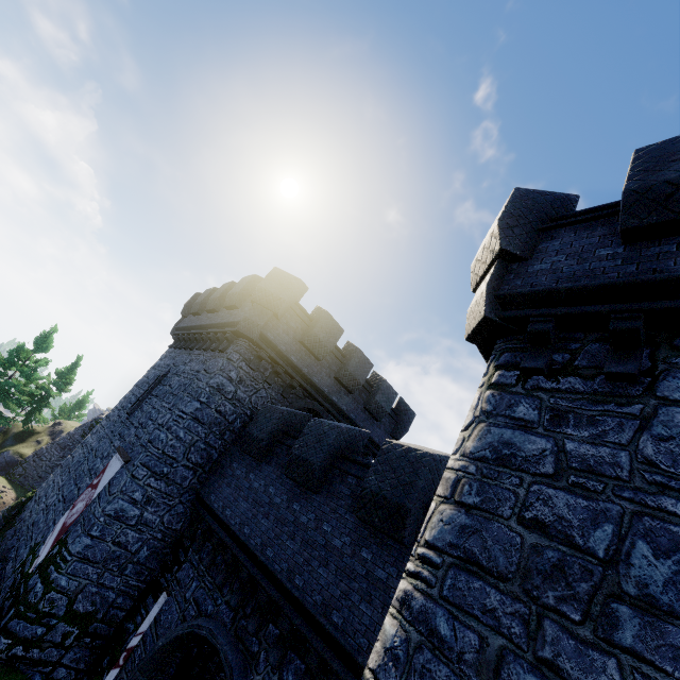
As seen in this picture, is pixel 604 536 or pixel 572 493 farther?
pixel 572 493

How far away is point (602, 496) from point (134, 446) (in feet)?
46.4

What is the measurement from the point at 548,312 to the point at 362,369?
11.6 m

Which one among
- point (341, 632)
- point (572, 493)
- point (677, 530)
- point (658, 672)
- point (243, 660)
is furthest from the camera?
point (243, 660)

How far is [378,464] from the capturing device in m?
7.70

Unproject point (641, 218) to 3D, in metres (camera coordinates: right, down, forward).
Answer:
(4.20, -1.70, 4.74)

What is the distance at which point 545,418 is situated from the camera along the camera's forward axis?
4.47 m

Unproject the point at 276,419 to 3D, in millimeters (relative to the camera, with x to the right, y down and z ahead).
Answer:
(-2140, 2679, 11508)

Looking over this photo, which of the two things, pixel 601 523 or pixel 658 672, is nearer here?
pixel 658 672

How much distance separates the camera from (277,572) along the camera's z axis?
7.95m

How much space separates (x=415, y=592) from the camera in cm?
400

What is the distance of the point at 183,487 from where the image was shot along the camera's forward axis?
12070 mm

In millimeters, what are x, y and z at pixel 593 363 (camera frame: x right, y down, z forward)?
(3412, 322, 4578)

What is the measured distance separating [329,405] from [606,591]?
518 inches

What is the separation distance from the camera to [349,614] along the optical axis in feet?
21.1

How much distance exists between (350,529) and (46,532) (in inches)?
472

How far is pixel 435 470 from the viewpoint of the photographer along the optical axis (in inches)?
280

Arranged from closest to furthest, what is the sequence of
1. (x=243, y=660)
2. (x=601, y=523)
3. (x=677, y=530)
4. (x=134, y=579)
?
(x=677, y=530) < (x=601, y=523) < (x=243, y=660) < (x=134, y=579)

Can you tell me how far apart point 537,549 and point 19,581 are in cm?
1514

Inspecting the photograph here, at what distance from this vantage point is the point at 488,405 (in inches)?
201

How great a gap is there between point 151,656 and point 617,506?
37.9ft

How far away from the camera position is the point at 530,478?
4.09 metres

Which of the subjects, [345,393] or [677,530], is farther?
[345,393]
